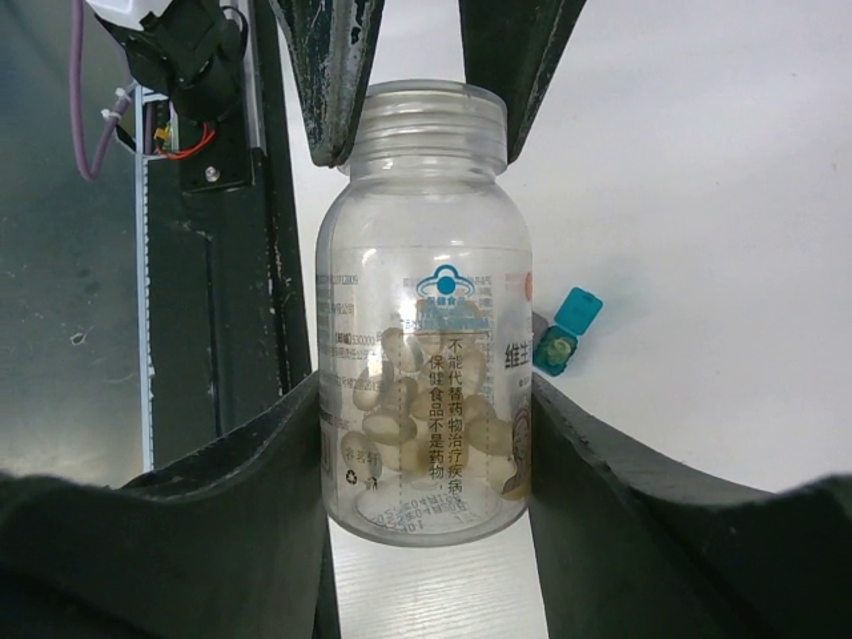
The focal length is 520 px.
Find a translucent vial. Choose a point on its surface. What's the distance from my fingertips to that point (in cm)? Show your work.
Where the fingertips would meet: at (427, 381), depth ~ 14.9 cm
Translucent vial: at (424, 260), depth ~ 10.7 cm
Ahead = object depth - fingertip depth = 10.7 - 14.9 = -4.2 cm
Right of the fingertips ~ 0.0 cm
Down from the fingertips ~ -3.0 cm
Straight-line distance = sqrt(ahead**2 + right**2 + down**2) = sqrt((-4.2)**2 + 0.0**2 + (-3.0)**2) = 5.2 cm
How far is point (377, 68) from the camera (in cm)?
54.5
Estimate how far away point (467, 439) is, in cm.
10.7
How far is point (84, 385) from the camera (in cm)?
47.6
